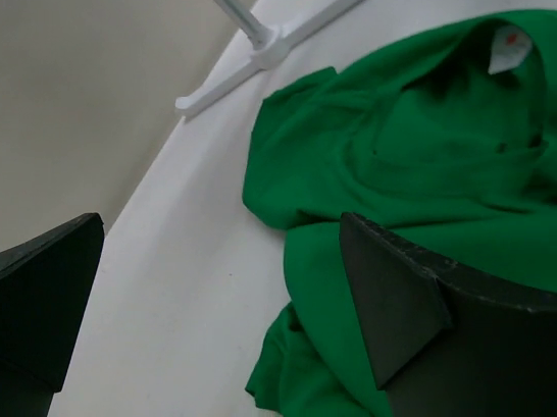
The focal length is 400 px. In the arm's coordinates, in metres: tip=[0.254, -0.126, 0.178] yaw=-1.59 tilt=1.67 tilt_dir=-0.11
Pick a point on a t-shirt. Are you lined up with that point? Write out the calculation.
T-shirt: at (428, 139)
Going straight down, the gripper lands at: (415, 355)
Offset right in the image ≈ 0.068 m
Offset up in the image ≈ 0.114 m
Image right, in the arm's axes = (cos(yaw), sin(yaw)) = (cos(-1.59), sin(-1.59)) = (-0.019, -1.000)
Image up, in the arm's axes = (-sin(yaw), cos(yaw)) = (1.000, -0.019)
Move = offset right × image right + offset up × image up = 0.068 × (-0.019, -1.000) + 0.114 × (1.000, -0.019) = (0.113, -0.070) m
Target = tip + move = (0.254, -0.126) + (0.113, -0.070) = (0.367, -0.196) m
Distance to move = √(0.113² + (-0.070)²) = 0.133 m
Lined up (within 0.02 m)? 0.133 ≥ 0.02, so no
